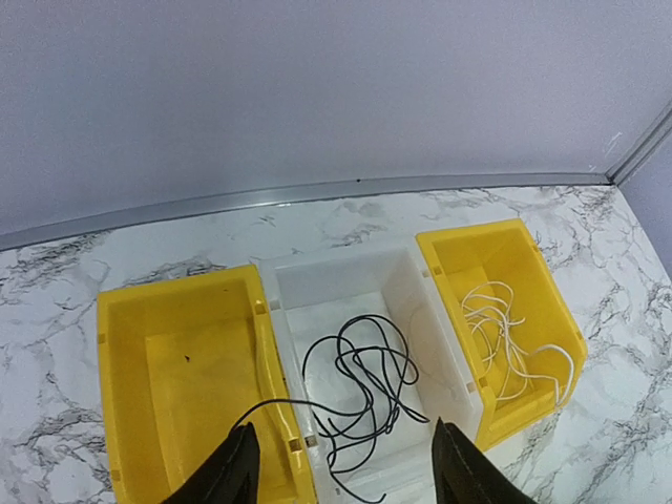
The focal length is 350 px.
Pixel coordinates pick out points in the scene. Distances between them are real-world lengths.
Tell me the distance between the spot at [82, 116] and the spot at [83, 386]. A rough figure will do. Answer in a sentence.
The distance is about 23 centimeters.

Report the depth value at the spot at [345, 11]. A rough figure will do. Tell me briefly.
Roughly 22 centimeters from the viewpoint.

Which would the camera see as farther away: the spot at [83, 386] or the spot at [573, 187]? Answer in a sentence.
The spot at [573, 187] lies farther out.

So how far away from us is the spot at [95, 257] in this picture? A rough figure will do. Answer in a sentence.
It's roughly 30 centimeters from the lens.

From this vantage point, how far off is the spot at [495, 93]? A rough figure will do. Answer in a sentence.
I'd say 33 centimeters.

what depth is the spot at [336, 270] at
A rough figure will do. Tell me briefly.
26 centimeters.

Need depth of the spot at [82, 116] from the camera. A rough figure will do. Tell me briefly.
Looks like 23 centimeters.

What's the 3D distance the spot at [345, 11] to the spot at [336, 270]? A rough figure will do. Tell me briefly.
About 20 centimeters.

